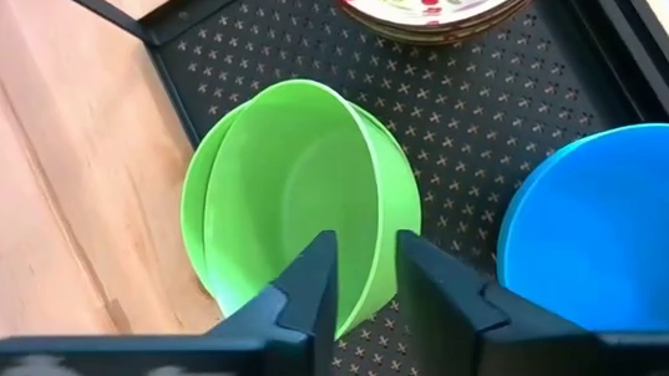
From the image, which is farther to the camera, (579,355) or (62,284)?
(62,284)

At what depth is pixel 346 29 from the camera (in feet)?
0.805

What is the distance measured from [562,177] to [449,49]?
3.88 inches

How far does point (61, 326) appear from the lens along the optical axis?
11.02 inches

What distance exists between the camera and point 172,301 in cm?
26.6

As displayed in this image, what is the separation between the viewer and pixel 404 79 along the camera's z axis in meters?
0.239

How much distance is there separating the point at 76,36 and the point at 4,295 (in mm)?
190

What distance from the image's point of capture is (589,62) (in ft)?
0.725

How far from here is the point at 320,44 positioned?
24.9 centimetres

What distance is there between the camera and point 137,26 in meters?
0.250

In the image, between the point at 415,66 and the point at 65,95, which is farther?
the point at 65,95

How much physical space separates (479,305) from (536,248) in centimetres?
16.7

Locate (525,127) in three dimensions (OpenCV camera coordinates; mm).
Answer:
(108, -34, 228)

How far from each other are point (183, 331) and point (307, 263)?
21.7 centimetres

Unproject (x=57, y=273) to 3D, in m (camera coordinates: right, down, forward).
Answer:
(-0.191, 0.059, 0.281)

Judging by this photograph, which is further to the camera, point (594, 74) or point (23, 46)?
point (23, 46)

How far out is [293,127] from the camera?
0.200 m

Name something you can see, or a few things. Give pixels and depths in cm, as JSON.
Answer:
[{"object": "green bowls", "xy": [303, 204], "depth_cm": 22.8}, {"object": "blue bowl", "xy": [619, 228], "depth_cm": 20.3}]
